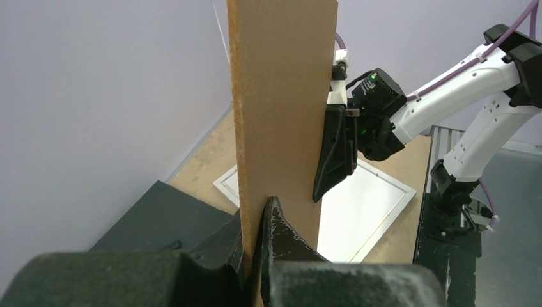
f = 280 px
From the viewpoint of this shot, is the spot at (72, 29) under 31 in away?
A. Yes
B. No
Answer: A.
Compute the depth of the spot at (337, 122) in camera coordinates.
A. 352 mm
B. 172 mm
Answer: A.
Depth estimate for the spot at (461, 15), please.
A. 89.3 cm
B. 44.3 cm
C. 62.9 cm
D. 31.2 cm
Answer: C.
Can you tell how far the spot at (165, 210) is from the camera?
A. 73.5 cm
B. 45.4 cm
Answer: A.
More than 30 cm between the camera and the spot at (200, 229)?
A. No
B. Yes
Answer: B.
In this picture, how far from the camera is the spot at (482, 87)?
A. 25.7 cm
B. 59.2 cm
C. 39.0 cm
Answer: C.
